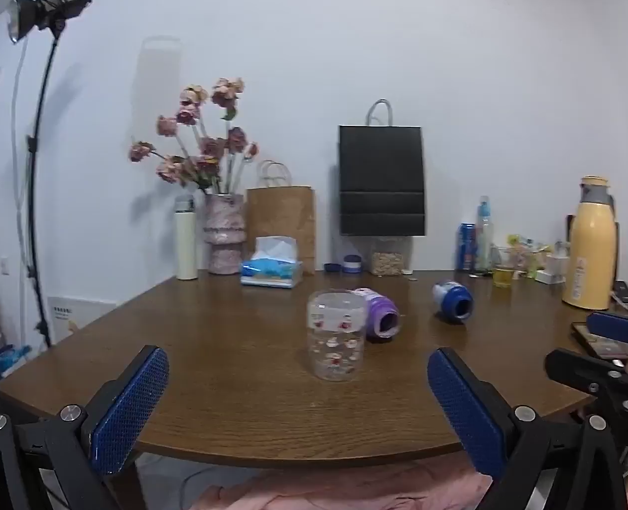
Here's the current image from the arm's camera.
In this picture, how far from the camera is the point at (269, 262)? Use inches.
The camera is 29.7 inches from the point at (269, 262).
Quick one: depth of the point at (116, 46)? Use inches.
Maybe 33.2 inches.
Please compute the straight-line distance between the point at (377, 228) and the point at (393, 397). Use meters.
I get 0.611 meters.
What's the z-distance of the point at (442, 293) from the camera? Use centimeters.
Roughly 51.6 centimeters.
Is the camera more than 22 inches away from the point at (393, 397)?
nope
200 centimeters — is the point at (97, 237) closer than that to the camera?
yep
